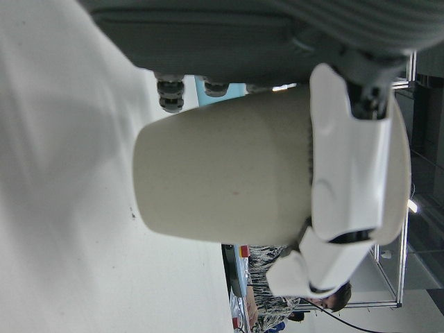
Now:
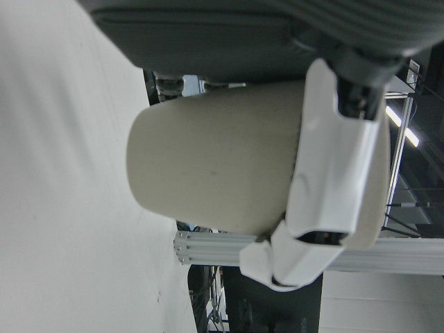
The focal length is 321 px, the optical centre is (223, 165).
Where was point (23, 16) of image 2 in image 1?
[189, 278]
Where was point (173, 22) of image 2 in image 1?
on the gripper
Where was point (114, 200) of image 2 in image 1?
out of view
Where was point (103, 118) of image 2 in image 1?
[212, 312]
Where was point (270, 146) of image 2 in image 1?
moved
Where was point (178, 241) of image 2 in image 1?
out of view
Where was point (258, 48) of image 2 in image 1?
on the gripper
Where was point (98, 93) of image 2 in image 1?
[209, 293]
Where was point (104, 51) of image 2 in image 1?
[209, 255]
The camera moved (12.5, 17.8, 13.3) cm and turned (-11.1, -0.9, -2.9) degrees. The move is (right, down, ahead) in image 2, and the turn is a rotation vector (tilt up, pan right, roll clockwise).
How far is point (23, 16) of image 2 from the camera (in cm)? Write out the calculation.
Match in image 1: (189, 278)
Lens distortion: small
Corrected for the turn = (189, 278) rotated by (11.1, 0.9, 2.9) degrees = (192, 210)
Shift in y = 210 − 16 = 194 px
Pixels from centre = 210 − 165 = 45 px
Depth = (focal length × move down − pixels from centre × move ahead) ÷ shift = (321 × 17.8 − 45 × 13.3) ÷ 194 = (5713.8 − 598.5) ÷ 194 = 5115.3 ÷ 194 = 26.4 cm
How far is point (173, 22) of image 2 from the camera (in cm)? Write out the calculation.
Match in image 1: it moves with the camera, so can't triangulate
Depth ≈ 7.7 cm
